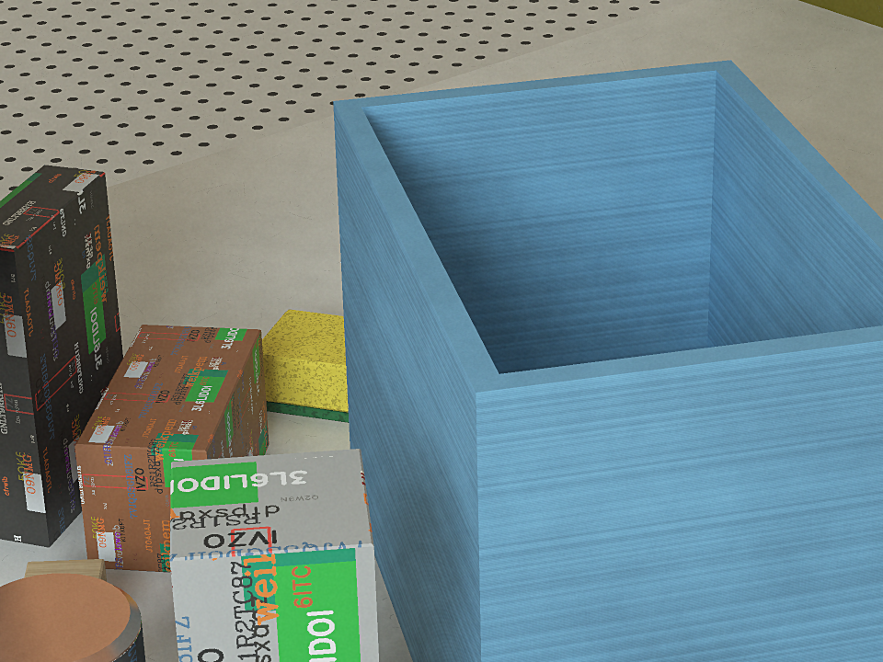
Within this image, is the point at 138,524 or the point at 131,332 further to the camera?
the point at 131,332

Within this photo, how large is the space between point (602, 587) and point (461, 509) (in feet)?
0.207

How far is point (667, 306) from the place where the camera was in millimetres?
1191

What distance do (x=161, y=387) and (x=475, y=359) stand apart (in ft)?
1.101

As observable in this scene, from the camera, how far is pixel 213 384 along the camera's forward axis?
117.5 centimetres

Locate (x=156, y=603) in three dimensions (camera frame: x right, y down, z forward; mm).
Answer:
(-138, 132, 1128)

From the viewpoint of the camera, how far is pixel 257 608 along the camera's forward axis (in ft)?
2.684

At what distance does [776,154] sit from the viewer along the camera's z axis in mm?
1065

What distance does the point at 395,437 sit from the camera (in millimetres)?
1051

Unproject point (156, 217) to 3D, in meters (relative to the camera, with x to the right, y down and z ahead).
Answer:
(-0.188, -0.075, 1.532)

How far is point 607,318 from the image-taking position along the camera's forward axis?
1.187m

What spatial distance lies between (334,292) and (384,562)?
329 mm

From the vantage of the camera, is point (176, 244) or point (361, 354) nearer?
point (361, 354)

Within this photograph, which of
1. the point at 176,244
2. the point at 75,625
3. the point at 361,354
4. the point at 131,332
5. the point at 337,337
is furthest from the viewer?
the point at 176,244

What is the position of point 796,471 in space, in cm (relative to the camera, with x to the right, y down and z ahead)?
(13.8, 5.4, 89.9)

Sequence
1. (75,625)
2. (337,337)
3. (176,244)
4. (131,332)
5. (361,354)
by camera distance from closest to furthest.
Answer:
1. (75,625)
2. (361,354)
3. (337,337)
4. (131,332)
5. (176,244)

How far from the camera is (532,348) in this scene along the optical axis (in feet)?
3.888

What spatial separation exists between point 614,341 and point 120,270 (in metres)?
0.398

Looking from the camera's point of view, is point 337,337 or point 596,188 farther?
point 337,337

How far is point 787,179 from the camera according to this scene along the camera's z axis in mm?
1054

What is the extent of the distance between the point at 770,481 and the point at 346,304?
31.6 cm

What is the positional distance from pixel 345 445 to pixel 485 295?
14.4cm

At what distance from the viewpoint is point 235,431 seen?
1176mm
